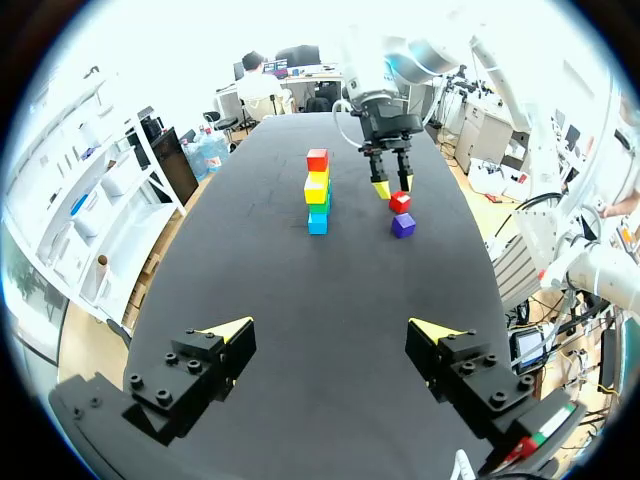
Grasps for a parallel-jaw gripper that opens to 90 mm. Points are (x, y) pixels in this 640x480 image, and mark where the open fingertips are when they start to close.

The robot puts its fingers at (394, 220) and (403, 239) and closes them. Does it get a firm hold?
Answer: Yes

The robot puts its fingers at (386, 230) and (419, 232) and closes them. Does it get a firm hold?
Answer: Yes

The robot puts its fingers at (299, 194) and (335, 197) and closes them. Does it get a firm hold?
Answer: Yes

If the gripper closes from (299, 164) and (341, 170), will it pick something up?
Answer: Yes

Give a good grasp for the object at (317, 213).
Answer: [[296, 186], [335, 184]]

